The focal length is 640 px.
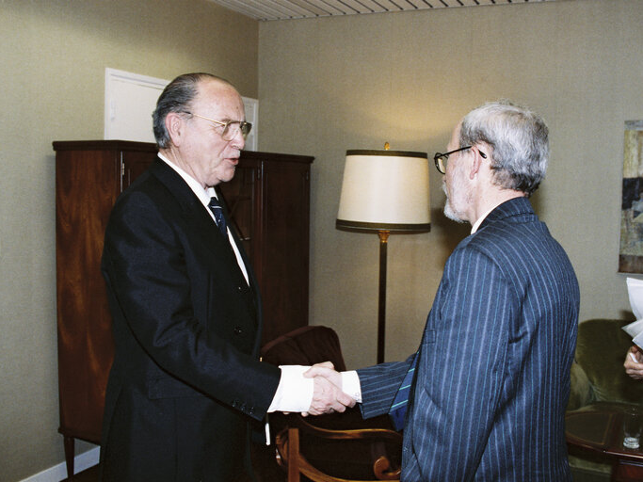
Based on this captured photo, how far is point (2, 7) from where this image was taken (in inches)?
129

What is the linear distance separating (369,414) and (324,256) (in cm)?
314

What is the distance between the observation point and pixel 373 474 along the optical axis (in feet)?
9.32

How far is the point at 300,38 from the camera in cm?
512

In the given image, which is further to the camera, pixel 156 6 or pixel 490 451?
pixel 156 6

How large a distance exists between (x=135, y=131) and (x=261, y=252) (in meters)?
1.14

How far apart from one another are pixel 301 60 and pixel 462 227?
73.2 inches

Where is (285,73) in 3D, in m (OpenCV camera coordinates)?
(-0.29, -1.35, 5.20)

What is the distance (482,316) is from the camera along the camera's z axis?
132 cm

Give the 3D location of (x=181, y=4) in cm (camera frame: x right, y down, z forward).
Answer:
(-96, -162, 443)

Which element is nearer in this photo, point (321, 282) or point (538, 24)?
point (538, 24)

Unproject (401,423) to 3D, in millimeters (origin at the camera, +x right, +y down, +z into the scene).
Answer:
(227, 517, 1820)

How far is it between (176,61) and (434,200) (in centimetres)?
207

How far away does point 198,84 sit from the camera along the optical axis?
2082 millimetres

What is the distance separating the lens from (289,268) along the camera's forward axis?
188 inches

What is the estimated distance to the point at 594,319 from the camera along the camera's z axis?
13.4 feet

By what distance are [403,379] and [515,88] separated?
10.1 ft

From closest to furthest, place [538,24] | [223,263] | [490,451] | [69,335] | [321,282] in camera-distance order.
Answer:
1. [490,451]
2. [223,263]
3. [69,335]
4. [538,24]
5. [321,282]

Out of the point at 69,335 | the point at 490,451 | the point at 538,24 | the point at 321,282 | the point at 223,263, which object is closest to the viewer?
the point at 490,451

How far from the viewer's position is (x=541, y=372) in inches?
55.9

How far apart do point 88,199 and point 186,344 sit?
6.38ft

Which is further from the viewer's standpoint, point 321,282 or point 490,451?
point 321,282

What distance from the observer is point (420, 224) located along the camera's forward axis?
159 inches
